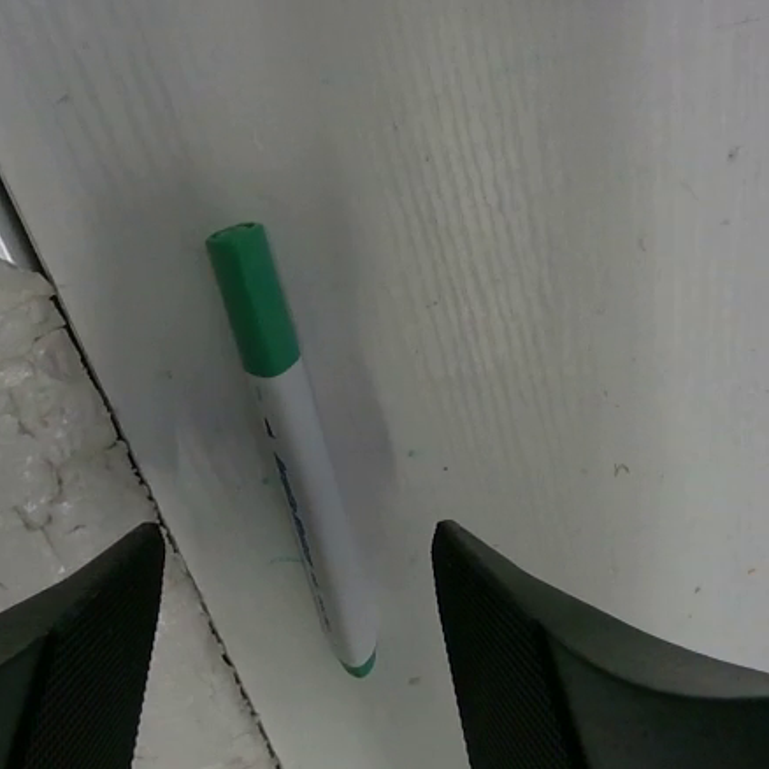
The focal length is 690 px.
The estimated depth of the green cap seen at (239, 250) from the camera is 13.6 centimetres.
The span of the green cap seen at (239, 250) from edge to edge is 1.2 centimetres.
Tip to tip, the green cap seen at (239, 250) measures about 3.2 centimetres.
